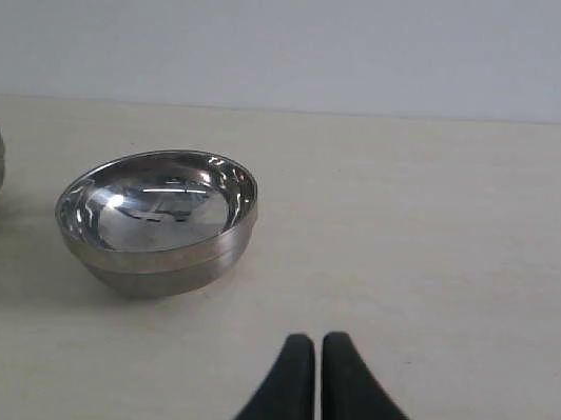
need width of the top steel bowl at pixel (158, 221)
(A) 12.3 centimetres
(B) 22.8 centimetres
A
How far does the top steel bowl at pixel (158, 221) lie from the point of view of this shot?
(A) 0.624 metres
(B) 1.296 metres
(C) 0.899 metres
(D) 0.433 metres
D
